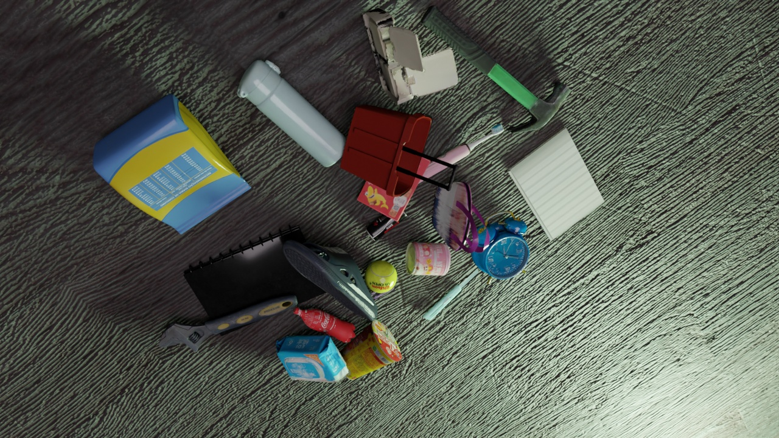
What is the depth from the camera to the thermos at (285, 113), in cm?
94.2
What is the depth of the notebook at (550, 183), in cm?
116.7
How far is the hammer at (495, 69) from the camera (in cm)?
101.2
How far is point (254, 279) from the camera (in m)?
1.08
